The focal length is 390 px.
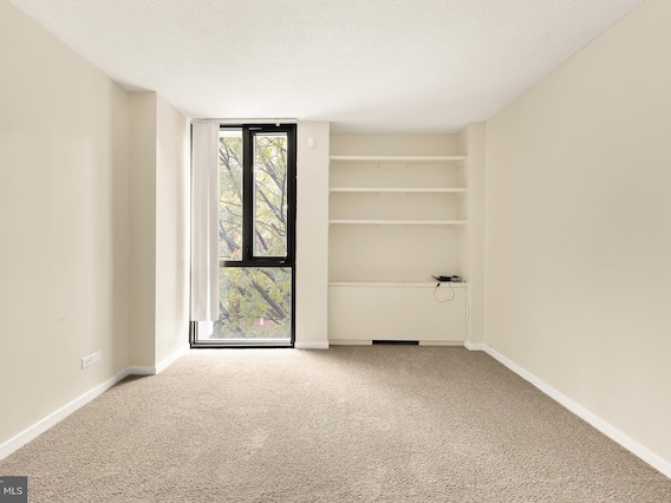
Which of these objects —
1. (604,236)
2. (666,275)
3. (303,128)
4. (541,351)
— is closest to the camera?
(666,275)

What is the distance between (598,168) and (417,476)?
2.25 metres

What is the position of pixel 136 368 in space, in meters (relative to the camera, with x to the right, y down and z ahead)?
(-1.84, 1.08, 3.51)

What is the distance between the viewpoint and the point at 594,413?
8.60 feet

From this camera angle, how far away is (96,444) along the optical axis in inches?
89.0

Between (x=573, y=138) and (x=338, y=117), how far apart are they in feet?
7.42

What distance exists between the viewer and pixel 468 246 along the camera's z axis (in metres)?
4.51

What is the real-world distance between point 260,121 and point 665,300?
3.84 m

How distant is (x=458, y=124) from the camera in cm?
453

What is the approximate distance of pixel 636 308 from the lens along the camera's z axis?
7.51ft

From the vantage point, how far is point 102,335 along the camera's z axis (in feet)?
10.2

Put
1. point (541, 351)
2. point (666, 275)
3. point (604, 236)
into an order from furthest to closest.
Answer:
point (541, 351) → point (604, 236) → point (666, 275)

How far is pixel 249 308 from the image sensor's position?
4.54m

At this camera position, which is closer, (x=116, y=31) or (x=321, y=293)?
(x=116, y=31)

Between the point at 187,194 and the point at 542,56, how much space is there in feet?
11.7

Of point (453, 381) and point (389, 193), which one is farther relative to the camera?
point (389, 193)

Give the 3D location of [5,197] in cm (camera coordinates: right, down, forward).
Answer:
(-185, -30, 211)

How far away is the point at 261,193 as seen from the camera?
15.0 feet

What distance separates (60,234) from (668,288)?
145 inches

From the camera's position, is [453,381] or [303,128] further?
[303,128]

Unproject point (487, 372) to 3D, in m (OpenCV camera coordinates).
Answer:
(1.42, 1.13, 3.67)

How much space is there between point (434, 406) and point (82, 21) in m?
3.49

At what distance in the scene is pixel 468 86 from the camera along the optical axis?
339 centimetres
